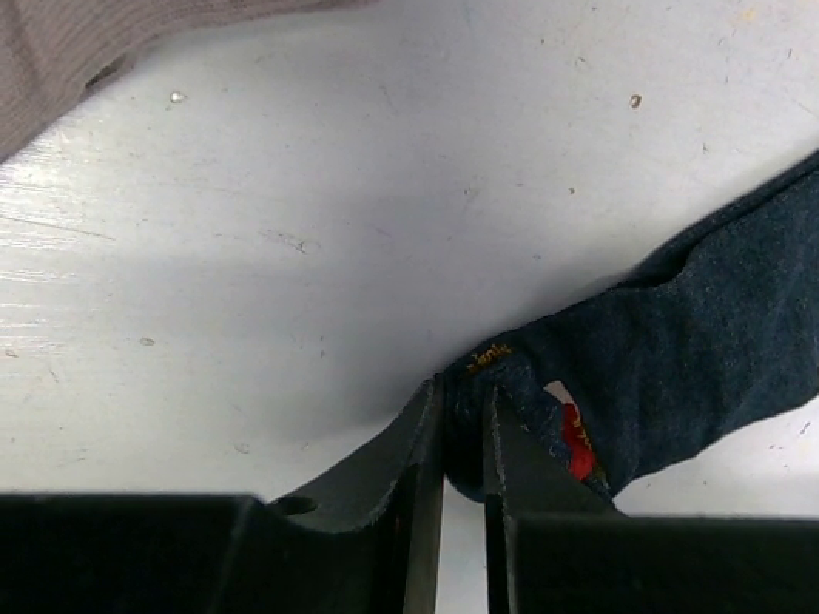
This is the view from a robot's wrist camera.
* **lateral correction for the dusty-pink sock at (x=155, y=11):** Left by 3.7 centimetres.
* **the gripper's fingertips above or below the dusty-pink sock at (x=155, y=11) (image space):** Below.
